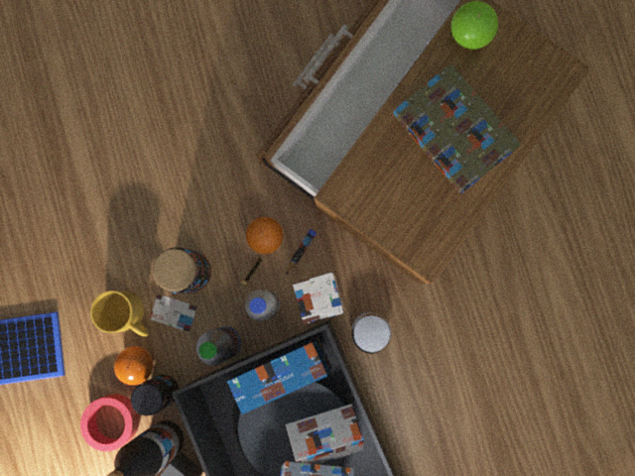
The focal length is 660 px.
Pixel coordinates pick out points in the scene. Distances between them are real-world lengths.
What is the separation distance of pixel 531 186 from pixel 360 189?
0.399 metres

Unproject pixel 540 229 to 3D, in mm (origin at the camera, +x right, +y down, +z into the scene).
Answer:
(447, -17, 1330)

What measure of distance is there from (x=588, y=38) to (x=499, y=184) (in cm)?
44.8

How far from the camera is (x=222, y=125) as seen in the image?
1.377m

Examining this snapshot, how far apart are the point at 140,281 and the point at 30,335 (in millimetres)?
246

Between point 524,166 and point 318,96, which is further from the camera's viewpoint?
point 524,166

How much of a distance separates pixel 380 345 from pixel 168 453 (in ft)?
1.434

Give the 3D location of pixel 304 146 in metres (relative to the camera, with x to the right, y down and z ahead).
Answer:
(-0.025, -0.174, 1.261)

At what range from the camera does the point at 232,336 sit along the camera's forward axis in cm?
126.0

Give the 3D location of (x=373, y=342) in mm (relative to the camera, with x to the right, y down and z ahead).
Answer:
(103, 193, 1220)

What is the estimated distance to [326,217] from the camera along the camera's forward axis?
135.2 centimetres

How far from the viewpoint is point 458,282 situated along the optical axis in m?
1.330

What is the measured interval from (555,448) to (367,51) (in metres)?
0.854

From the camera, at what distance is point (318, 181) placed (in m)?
1.254

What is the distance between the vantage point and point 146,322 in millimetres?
1354

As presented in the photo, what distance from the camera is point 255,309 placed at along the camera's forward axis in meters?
1.218

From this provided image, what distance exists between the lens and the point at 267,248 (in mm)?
1296

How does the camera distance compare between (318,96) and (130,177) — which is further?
(130,177)

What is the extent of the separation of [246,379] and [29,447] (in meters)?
0.521

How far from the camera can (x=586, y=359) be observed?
1.306 metres
